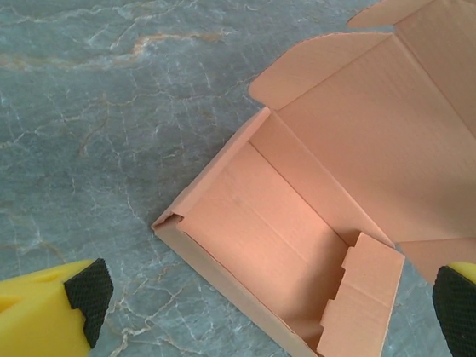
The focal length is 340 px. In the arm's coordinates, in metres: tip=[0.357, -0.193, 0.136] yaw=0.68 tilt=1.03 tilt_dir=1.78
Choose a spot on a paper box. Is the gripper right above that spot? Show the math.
Paper box: at (402, 137)
Going straight down, the gripper lands at: (141, 290)
Gap right in the picture ≈ 0.101 m
Gap up in the picture ≈ 0.078 m
Picture right, in the arm's axes = (cos(yaw), sin(yaw)) = (cos(0.68), sin(0.68)) = (0.778, 0.629)
Picture up, in the arm's axes = (-sin(yaw), cos(yaw)) = (-0.629, 0.778)
Move = gap right × picture right + gap up × picture up = 0.101 × (0.778, 0.629) + 0.078 × (-0.629, 0.778) = (0.030, 0.124) m
Goal = tip + move = (0.357, -0.193) + (0.030, 0.124) = (0.387, -0.069) m
Distance to move = √(0.030² + 0.124²) = 0.128 m
Lined up (within 0.02 m)? 0.128 ≥ 0.02, so no
